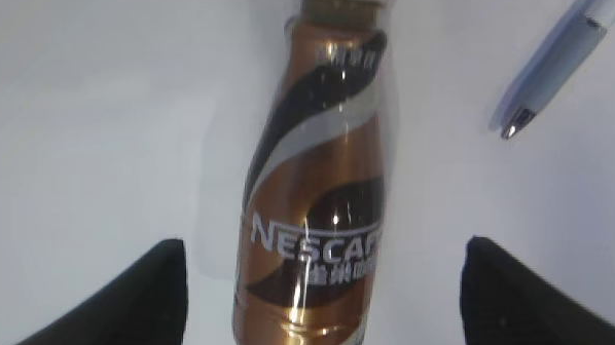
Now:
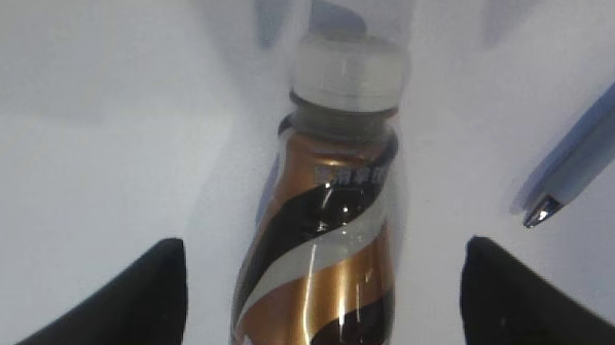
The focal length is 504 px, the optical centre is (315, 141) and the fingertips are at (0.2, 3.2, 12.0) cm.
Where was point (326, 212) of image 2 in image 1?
[325, 90]
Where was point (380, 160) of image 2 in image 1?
[370, 44]
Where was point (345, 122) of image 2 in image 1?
[341, 10]
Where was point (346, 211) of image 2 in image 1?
[342, 90]
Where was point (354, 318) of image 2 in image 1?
[348, 191]
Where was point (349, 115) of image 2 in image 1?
[344, 0]
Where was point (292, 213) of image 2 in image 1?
[297, 93]
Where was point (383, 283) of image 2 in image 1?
[374, 167]
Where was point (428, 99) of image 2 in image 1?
[414, 16]
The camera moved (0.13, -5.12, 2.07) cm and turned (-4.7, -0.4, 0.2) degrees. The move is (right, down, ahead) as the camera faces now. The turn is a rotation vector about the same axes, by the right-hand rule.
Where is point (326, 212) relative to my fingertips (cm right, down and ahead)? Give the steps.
Match in image 1: (325, 90)
Lens distortion: small
With the camera's turn undone = (325, 90) rotated by (4.7, 0.4, -0.2) degrees = (328, 48)
Disparity in y = 48 - 212 = -164 px
Pixels from centre = 48 - 141 = -93 px
Depth = (focal length · move down - pixels from centre · move ahead) / disparity = (504 · (-5.12) - (-93) · 2.07) / (-164) = (-2580.48 - (-192.51)) / (-164) = -2387.97 / (-164) = 14.6 cm
Right of the camera = (x - centre x) · depth / focal length = (326 - 315) · 14.6 / 504 = 0.3 cm
Down from the camera = (y - centre y) · depth / focal length = (212 - 141) · 14.6 / 504 = 2.1 cm
From the fingertips = (right, down, depth) - fingertips = (0.3, 2.1, 14.6) - (0.2, 3.2, 12.0) = (0.1, -1.1, 2.6) cm
Would closing now pinch that exact spot? no
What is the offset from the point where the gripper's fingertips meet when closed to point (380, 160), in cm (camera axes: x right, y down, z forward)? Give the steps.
Match in image 1: (370, 44)
Lens distortion: small
With the camera's turn undone = (370, 44) rotated by (4.7, 0.4, -0.2) degrees = (374, 0)
Disparity in y = 0 - 160 = -160 px
Pixels from centre = 0 - 141 = -141 px
Depth = (focal length · move down - pixels from centre · move ahead) / disparity = (504 · (-5.12) - (-141) · 2.07) / (-160) = (-2580.48 - (-291.87)) / (-160) = -2288.61 / (-160) = 14.3 cm
Right of the camera = (x - centre x) · depth / focal length = (380 - 315) · 14.3 / 504 = 1.8 cm
Down from the camera = (y - centre y) · depth / focal length = (160 - 141) · 14.3 / 504 = 0.5 cm
From the fingertips = (right, down, depth) - fingertips = (1.8, 0.5, 14.3) - (0.2, 3.2, 12.0) = (1.6, -2.7, 2.3) cm
Would closing now pinch that exact spot? no
